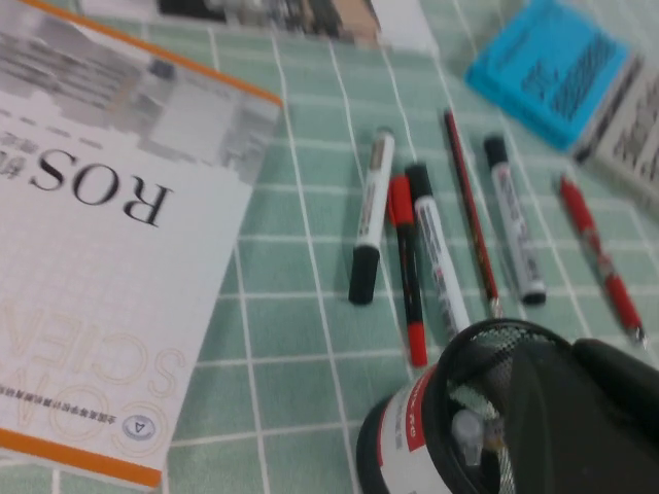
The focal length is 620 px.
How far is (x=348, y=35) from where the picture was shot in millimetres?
505

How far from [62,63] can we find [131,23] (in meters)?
0.077

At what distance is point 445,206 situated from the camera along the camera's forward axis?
44.6 cm

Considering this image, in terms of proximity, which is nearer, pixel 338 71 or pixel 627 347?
pixel 627 347

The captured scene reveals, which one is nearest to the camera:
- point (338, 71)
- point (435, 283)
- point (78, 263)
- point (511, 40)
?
point (78, 263)

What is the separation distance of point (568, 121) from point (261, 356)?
0.332 m

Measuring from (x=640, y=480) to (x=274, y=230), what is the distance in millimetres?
332

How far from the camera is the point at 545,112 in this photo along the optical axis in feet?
1.671

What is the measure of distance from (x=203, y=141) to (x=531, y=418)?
1.032 feet

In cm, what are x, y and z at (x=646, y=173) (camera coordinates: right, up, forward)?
(26.1, 6.6, 50.9)

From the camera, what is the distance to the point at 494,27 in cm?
58.6

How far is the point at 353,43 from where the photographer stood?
1.656 feet

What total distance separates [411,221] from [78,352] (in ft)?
0.724

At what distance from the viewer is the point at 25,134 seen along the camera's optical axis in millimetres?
344

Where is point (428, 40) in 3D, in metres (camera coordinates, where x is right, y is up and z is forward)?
(0.090, 0.183, 0.534)

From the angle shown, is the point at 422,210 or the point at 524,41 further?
the point at 524,41

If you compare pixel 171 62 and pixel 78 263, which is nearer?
pixel 78 263

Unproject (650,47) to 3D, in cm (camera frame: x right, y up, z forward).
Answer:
(34.4, 21.8, 66.1)

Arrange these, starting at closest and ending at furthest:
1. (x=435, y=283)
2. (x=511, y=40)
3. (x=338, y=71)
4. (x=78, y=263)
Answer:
(x=78, y=263) → (x=435, y=283) → (x=338, y=71) → (x=511, y=40)

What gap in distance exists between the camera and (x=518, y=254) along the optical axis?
0.435m

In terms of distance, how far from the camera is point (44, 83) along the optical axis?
366mm

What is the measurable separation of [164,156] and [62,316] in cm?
11.3

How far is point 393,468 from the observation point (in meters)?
0.274
